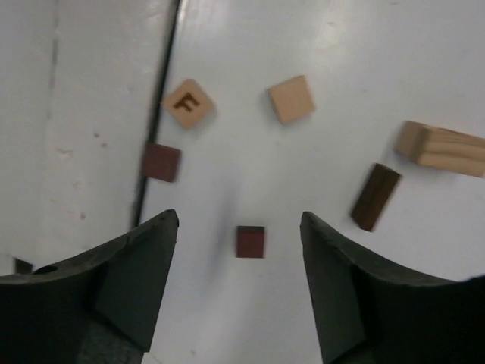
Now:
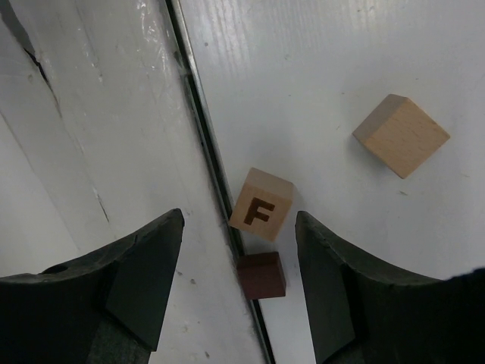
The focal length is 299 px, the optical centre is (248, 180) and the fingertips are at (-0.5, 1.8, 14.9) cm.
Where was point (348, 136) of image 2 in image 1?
[264, 90]
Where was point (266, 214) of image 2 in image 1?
[190, 108]
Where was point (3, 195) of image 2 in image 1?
out of view
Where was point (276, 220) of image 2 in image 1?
[196, 114]
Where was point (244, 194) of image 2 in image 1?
[182, 88]
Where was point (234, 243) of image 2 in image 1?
[152, 130]
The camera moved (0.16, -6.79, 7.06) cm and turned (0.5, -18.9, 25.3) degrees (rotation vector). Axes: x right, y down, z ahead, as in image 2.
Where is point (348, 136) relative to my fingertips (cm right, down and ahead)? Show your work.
Match in image 1: (264, 90)
Lens distortion: small
Without the rotation = (264, 90) rotated by (-0.5, 18.9, -25.3) degrees = (322, 68)
Shift in y = 68 - 136 = -68 px
Pixels from centre = 68 - 180 = -112 px
Depth = (focal length · move down - pixels from centre · move ahead) / shift = (299 · (-6.79) - (-112) · 7.06) / (-68) = (-2030.21 - (-790.72)) / (-68) = -1239.49 / (-68) = 18.2 cm
Right of the camera = (x - centre x) · depth / focal length = (348 - 248) · 18.2 / 299 = 6.1 cm
Down from the camera = (y - centre y) · depth / focal length = (136 - 180) · 18.2 / 299 = -2.7 cm
From the fingertips = (right, down, depth) - fingertips = (6.1, -2.7, 18.2) - (-0.5, 1.8, 14.9) = (6.6, -4.5, 3.3) cm
Between the fingers? no
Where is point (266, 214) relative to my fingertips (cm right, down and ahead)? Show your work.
Match in image 1: (190, 108)
Lens distortion: small
Without the rotation = (190, 108) rotated by (-0.5, 18.9, -25.3) degrees = (262, 122)
Shift in y = 122 - 214 = -92 px
Pixels from centre = 122 - 180 = -58 px
Depth = (focal length · move down - pixels from centre · move ahead) / shift = (299 · (-6.79) - (-58) · 7.06) / (-92) = (-2030.21 - (-409.48)) / (-92) = -1620.73 / (-92) = 17.6 cm
Right of the camera = (x - centre x) · depth / focal length = (266 - 248) · 17.6 / 299 = 1.1 cm
Down from the camera = (y - centre y) · depth / focal length = (214 - 180) · 17.6 / 299 = 2.0 cm
From the fingertips = (right, down, depth) - fingertips = (1.1, 2.0, 17.6) - (-0.5, 1.8, 14.9) = (1.6, 0.2, 2.7) cm
Between the fingers? no
